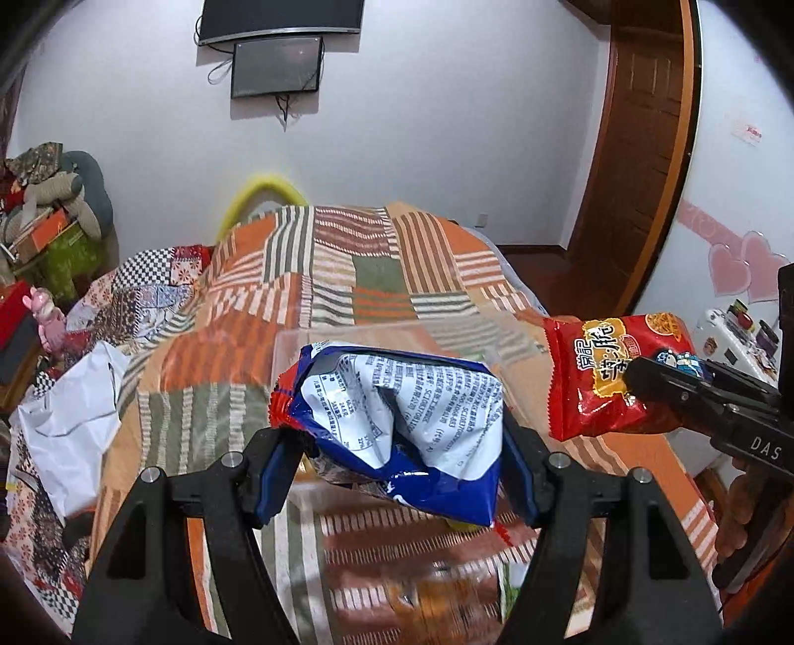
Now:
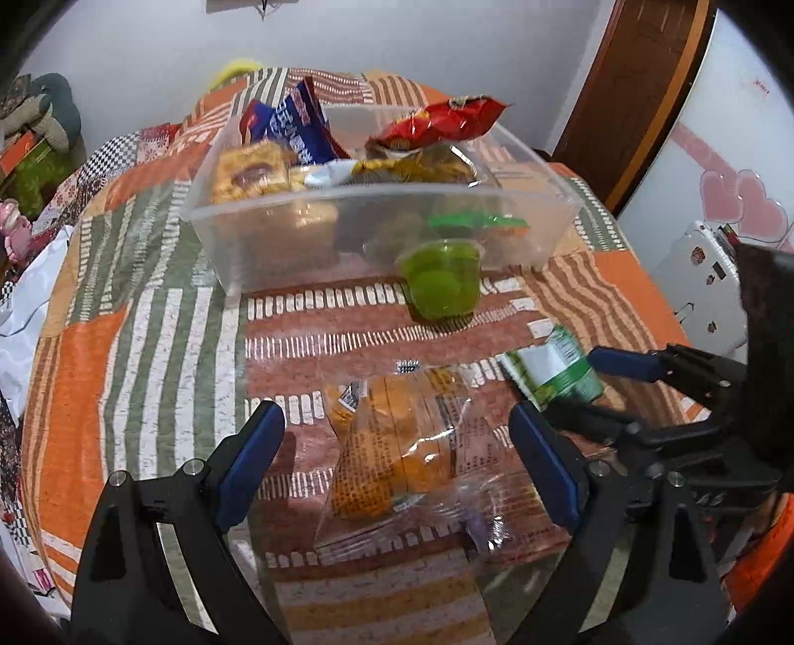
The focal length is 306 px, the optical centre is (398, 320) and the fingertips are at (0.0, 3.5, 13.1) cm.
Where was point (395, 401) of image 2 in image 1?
[434, 603]
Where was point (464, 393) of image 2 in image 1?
[476, 599]
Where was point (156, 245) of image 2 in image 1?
[224, 448]
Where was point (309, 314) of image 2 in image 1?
[369, 532]
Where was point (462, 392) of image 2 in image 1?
[474, 598]
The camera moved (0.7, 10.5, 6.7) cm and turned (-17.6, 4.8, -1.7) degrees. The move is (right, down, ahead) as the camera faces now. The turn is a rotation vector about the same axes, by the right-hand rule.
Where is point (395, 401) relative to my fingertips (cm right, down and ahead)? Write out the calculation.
Match in image 1: (434, 603)
Lens distortion: too large to triangulate
Depth by eye ≈ 10.8 cm
Right of the camera = (x - centre x) · depth / focal length = (395 - 398) · 10.8 / 306 = -0.1 cm
Down from the camera = (y - centre y) · depth / focal length = (401 - 320) · 10.8 / 306 = 2.9 cm
Offset = (right, down, depth) - fingertips = (-0.1, 2.9, 10.8) - (0.0, 3.5, 13.1) = (-0.1, -0.6, -2.3) cm
If I closed now, would that point be between the fingertips? maybe
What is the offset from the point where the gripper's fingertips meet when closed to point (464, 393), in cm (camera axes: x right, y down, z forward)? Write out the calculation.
Match in image 1: (476, 599)
Lens distortion: too large to triangulate
Depth by eye ≈ 11.2 cm
Right of the camera ≈ 2.5 cm
Down from the camera ≈ 2.8 cm
Offset = (right, down, depth) - fingertips = (2.5, 2.8, 11.2) - (0.0, 3.5, 13.1) = (2.5, -0.7, -1.9) cm
If I closed now, would that point be between the fingertips? maybe
